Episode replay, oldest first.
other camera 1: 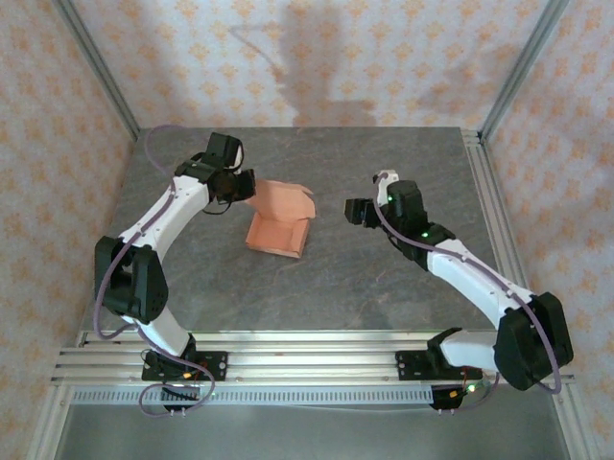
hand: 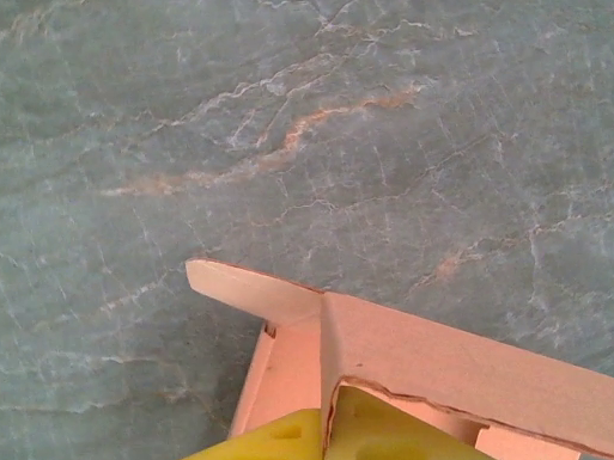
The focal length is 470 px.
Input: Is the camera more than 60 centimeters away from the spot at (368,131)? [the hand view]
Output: Nope
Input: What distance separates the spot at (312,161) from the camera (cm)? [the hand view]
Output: ~25.4 centimeters
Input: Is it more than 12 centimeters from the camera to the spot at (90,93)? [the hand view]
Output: Yep
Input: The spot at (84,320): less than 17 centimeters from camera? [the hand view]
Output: Nope
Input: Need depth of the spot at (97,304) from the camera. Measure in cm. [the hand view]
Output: ~22.2 centimeters
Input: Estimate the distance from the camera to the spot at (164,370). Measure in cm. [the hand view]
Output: ~22.7 centimeters
